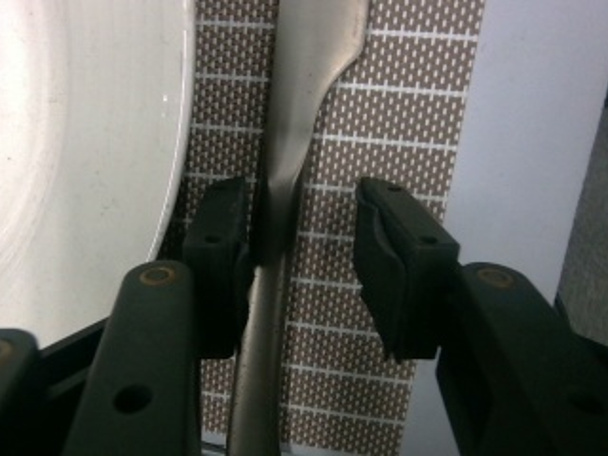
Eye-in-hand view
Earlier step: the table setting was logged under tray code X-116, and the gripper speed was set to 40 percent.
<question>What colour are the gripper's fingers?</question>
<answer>Black or very dark grey</answer>
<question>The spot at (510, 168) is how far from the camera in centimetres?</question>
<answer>10.6 cm.</answer>
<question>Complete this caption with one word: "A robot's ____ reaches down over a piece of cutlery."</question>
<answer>Gripper</answer>
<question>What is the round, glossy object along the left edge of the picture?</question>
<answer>It is a plate or shallow dish, only partly in view.</answer>
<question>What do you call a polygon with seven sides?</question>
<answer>A heptagon</answer>
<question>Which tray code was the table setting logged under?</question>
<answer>The table setting was logged under tray code X-116.</answer>
